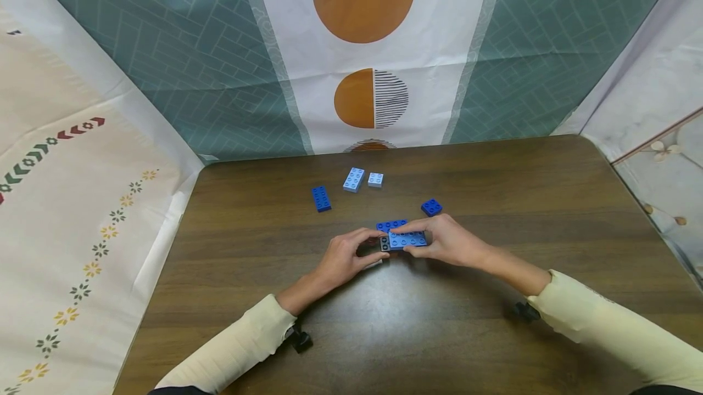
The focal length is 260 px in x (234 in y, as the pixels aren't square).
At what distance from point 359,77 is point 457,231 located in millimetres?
358

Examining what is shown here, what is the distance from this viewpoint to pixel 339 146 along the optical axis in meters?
0.661

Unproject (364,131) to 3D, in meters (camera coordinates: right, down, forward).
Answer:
(0.021, -0.175, 0.610)

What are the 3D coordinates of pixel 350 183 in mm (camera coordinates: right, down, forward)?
(-10, -38, 608)

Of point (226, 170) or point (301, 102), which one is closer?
point (301, 102)

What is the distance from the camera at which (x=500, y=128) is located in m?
0.627

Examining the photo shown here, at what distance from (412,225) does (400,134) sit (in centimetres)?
29.7

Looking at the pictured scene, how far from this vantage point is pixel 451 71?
1.615 feet

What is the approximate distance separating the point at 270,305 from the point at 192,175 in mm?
477

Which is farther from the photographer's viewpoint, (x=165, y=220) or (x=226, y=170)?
(x=226, y=170)

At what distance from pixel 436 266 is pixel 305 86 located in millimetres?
464

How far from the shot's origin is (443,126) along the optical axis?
1.995ft

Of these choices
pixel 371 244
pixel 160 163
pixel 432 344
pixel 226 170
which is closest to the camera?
pixel 432 344

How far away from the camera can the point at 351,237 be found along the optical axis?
0.459 metres

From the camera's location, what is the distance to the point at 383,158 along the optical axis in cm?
67.2

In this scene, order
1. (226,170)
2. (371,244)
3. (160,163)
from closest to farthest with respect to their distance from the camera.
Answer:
(371,244), (160,163), (226,170)

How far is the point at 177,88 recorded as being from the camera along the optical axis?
1.584ft

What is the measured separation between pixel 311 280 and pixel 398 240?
168 millimetres

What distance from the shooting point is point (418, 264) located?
51.2 cm

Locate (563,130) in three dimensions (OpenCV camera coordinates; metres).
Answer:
(0.505, -0.183, 0.628)

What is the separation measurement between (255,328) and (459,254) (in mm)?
327

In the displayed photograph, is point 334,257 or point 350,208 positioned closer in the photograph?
point 334,257

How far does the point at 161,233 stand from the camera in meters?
0.584
